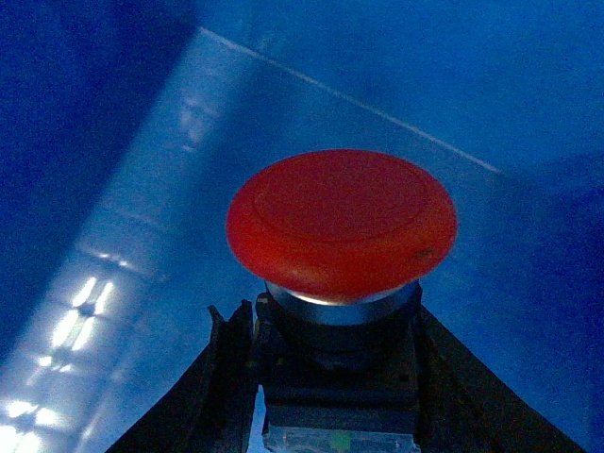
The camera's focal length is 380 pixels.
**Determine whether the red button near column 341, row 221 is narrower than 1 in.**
no

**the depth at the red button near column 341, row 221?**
roughly 6.5 cm

